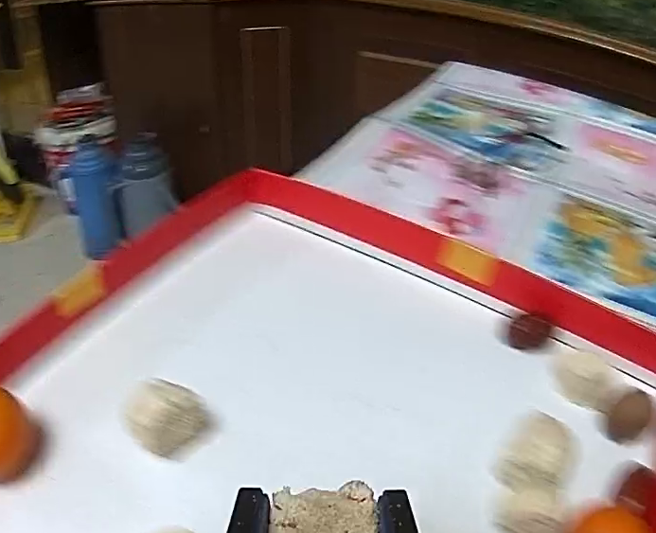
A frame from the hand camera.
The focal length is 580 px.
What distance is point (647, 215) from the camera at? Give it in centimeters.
41.1 cm
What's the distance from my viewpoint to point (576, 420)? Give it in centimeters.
23.6 cm
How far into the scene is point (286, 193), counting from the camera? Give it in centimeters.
33.7 cm
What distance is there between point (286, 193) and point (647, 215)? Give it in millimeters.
284 mm
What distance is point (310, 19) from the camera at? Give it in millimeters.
1392 mm
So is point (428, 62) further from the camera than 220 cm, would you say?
No
